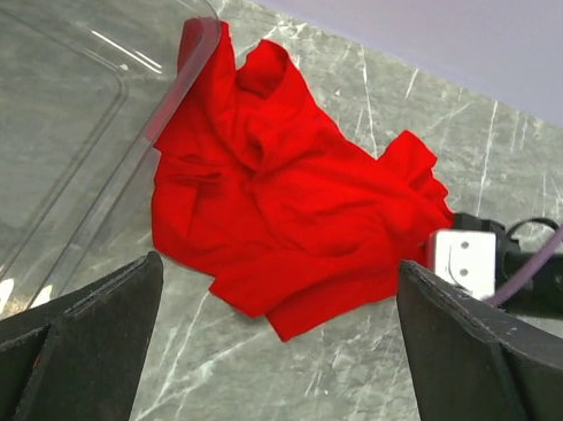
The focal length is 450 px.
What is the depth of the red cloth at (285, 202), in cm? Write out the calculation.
True span ≈ 21.9 cm
Opposite edges: (222, 298), (336, 126)
Span in the image = √((336 − 222)² + (298 − 126)²) = 206 px
Distance = focal length × true span ÷ span in the image = 450 × 21.9 ÷ 206 = 47.8 cm
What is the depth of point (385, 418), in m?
0.453
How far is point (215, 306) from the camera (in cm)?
42.3
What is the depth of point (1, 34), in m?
0.425
